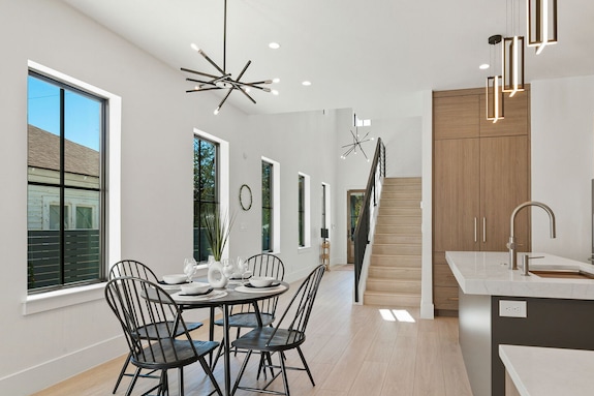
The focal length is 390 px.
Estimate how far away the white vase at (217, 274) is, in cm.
285.2
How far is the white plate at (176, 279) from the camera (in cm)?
303.3
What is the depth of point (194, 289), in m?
2.620
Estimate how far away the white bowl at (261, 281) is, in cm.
284.0
